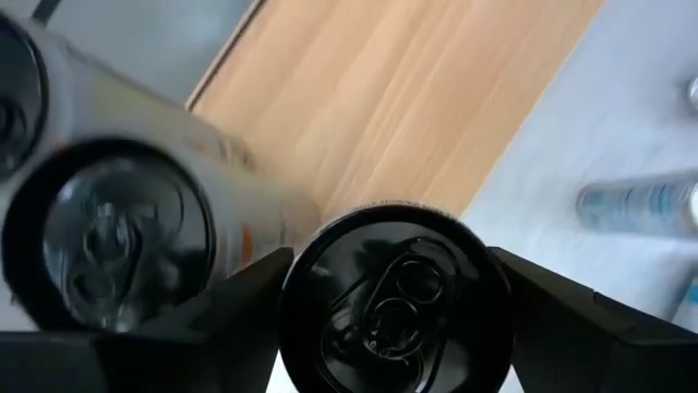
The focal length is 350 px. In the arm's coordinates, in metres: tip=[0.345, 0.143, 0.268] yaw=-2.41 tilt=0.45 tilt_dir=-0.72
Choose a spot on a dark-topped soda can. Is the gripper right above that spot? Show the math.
Dark-topped soda can: at (399, 301)
Spot straight below the gripper: (384, 261)
Gap right in the picture: about 0.003 m
Gap up in the picture: about -0.008 m
Picture right, in the arm's axes = (cos(yaw), sin(yaw)) = (cos(-2.41), sin(-2.41)) = (-0.744, -0.668)
Picture up, in the arm's axes = (-sin(yaw), cos(yaw)) = (0.668, -0.744)
Move = gap right * picture right + gap up * picture up = 0.003 * (-0.744, -0.668) + (-0.008) * (0.668, -0.744) = (-0.008, 0.004) m
New position = tip + move = (0.345, 0.143) + (-0.008, 0.004) = (0.337, 0.147) m
Length of the move = sqrt((-0.008)^2 + 0.004^2) = 0.009 m
Lined up (within 0.02 m)? 0.009 < 0.02, so yes
